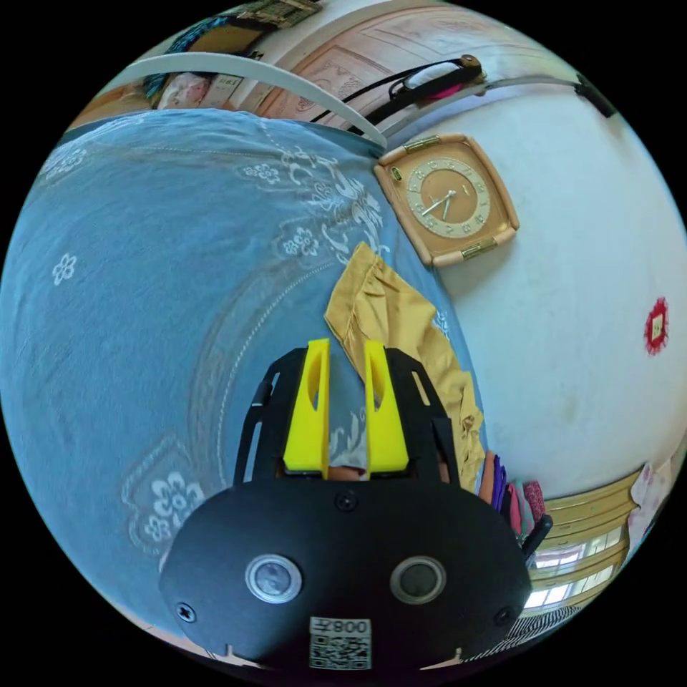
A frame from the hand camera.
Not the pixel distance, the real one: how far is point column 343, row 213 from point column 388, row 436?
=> roughly 399 millimetres
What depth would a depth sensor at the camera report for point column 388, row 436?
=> roughly 70 millimetres
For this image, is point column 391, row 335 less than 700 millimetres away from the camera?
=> yes
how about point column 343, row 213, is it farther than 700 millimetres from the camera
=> no
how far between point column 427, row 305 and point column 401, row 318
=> roughly 94 millimetres
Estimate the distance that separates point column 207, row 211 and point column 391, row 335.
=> roughly 332 millimetres
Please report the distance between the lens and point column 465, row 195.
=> roughly 504 millimetres
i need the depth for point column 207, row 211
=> roughly 155 millimetres
